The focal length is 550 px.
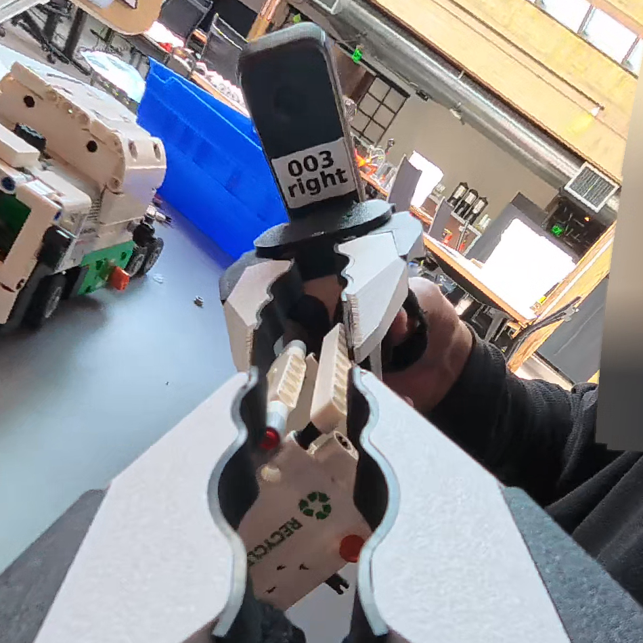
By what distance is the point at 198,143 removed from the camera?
1.951ft

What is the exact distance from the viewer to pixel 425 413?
0.372m

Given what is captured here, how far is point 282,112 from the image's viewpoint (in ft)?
0.948

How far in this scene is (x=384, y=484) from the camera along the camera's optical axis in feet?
0.307

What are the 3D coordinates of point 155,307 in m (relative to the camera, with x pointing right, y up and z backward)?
(-0.114, 0.004, -0.383)

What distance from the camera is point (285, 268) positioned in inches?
10.17

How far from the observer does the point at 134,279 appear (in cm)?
40.1

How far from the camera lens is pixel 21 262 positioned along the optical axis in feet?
0.746

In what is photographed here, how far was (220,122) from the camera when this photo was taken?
0.578 metres

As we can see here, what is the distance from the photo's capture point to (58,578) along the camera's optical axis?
0.234ft
